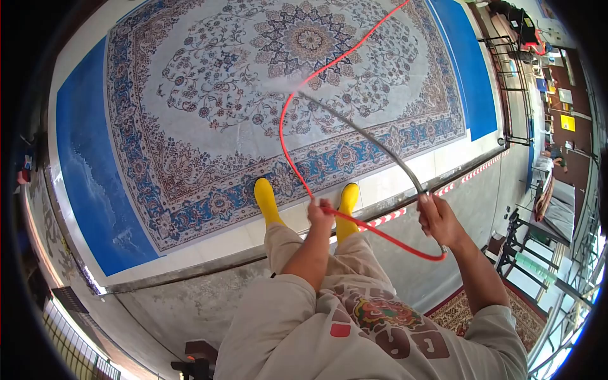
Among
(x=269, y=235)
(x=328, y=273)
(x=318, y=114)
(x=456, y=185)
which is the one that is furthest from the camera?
(x=456, y=185)

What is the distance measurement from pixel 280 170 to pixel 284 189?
12.0cm

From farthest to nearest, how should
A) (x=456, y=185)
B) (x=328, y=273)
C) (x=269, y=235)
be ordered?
(x=456, y=185)
(x=269, y=235)
(x=328, y=273)

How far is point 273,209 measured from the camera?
3.423 ft

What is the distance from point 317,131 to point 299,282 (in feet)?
3.11

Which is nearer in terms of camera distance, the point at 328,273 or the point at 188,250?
the point at 328,273

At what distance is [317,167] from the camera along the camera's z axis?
1.19 meters

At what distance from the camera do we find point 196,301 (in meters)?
1.19

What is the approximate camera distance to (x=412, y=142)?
1.34m

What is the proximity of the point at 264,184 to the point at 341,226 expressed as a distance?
0.48 meters

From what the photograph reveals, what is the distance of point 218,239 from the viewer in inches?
44.81

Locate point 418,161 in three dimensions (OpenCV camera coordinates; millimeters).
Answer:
(852, -254, 1426)

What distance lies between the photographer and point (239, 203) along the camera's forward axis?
110.9 centimetres

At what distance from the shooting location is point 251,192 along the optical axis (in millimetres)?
1115

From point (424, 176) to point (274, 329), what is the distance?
1.64m

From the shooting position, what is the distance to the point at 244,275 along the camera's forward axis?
121.4 centimetres

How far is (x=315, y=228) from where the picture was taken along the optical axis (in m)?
0.55

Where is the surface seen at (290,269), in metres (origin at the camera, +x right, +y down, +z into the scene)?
(-0.053, 0.172, 0.410)

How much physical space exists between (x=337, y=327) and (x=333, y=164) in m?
1.07

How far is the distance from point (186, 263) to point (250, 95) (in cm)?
117.2

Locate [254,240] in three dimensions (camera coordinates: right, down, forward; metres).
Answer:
(-0.391, 0.309, 1.206)
